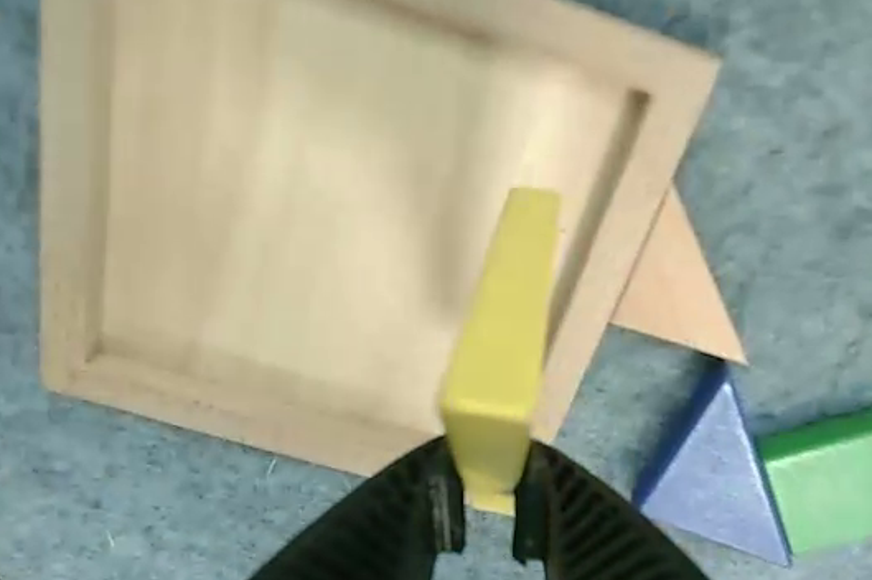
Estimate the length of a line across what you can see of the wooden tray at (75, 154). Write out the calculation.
True size ≈ 13.0 cm
Edge pixels: (40, 199), (670, 199)
Size in the image = 670 - 40 = 630 px
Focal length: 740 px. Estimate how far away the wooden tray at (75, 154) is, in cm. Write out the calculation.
Distance from the camera = focal length · true size / size in the image = 740 · 13.0 / 630 = 15.3 cm
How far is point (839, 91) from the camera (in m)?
0.149
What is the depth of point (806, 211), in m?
0.162
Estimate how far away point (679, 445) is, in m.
0.185
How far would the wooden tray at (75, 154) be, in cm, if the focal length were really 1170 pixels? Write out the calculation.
Distance from the camera = focal length · true size / size in the image = 1170 · 13.0 / 630 = 24.1 cm
